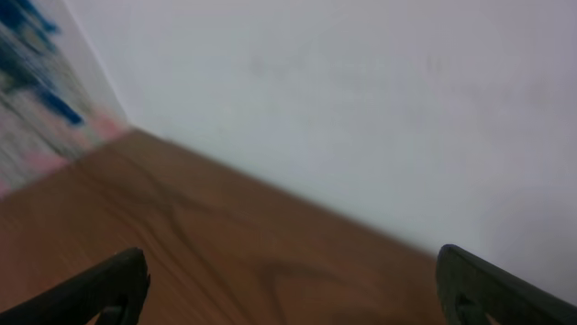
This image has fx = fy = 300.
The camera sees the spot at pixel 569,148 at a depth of 19.1 centimetres.
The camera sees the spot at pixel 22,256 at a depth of 37.5 centimetres.
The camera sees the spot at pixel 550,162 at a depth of 20.1 centimetres.
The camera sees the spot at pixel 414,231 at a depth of 29.5 centimetres.
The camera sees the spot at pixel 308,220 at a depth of 33.4 centimetres.
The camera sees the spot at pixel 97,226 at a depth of 39.7 centimetres.
